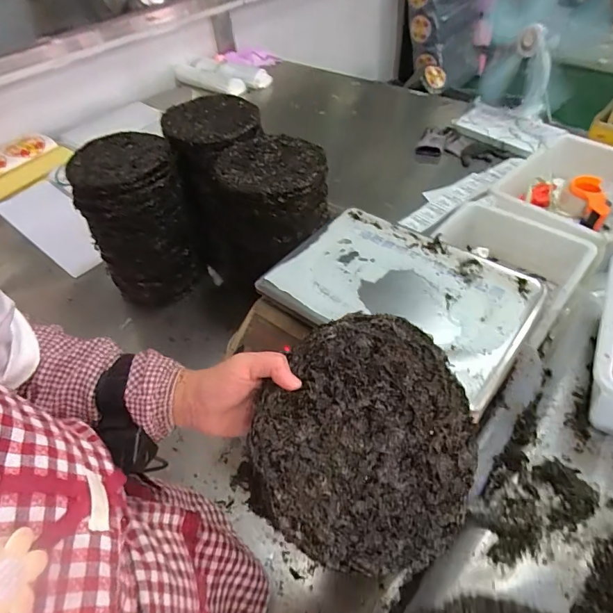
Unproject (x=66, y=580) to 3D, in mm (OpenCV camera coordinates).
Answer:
(-130, 148, 227)

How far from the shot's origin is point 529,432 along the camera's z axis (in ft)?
1.799

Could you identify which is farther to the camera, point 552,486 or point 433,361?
point 552,486

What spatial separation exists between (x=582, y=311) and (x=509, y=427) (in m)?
0.309

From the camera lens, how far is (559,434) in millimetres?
540

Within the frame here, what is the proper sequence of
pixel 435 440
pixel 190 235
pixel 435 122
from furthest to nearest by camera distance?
1. pixel 435 122
2. pixel 190 235
3. pixel 435 440

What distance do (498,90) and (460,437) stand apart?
5.862 feet

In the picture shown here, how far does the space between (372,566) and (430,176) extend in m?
1.281

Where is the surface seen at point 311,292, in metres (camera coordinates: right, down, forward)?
(0.006, -0.018, 0.567)

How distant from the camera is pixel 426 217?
1140 mm

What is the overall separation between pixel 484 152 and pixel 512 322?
40.45 inches

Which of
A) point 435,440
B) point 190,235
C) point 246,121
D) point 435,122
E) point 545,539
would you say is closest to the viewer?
point 435,440

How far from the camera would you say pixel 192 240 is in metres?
1.011

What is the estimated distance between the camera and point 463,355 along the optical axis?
484 mm

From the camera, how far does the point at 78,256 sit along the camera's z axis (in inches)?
54.66

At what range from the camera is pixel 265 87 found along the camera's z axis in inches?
67.25

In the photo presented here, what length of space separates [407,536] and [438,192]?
3.379 feet

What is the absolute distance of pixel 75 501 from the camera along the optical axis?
24.8cm

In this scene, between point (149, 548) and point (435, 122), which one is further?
point (435, 122)

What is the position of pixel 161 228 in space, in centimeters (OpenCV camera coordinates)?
(-28.9, -15.6, 83.6)

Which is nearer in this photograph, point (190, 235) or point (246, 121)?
point (246, 121)

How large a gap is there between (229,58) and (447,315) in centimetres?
180.0

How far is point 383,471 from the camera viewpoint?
0.356m
